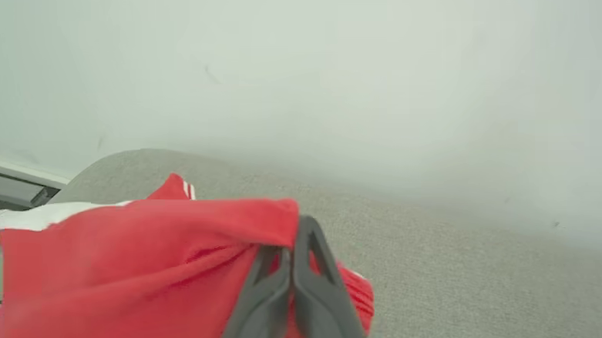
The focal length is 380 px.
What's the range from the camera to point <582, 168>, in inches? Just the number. 18.8
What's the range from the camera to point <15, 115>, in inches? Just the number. 25.0
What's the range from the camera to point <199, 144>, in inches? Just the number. 23.3
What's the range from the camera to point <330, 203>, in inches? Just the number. 14.4
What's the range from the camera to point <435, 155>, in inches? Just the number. 20.2
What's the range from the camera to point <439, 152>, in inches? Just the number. 20.1
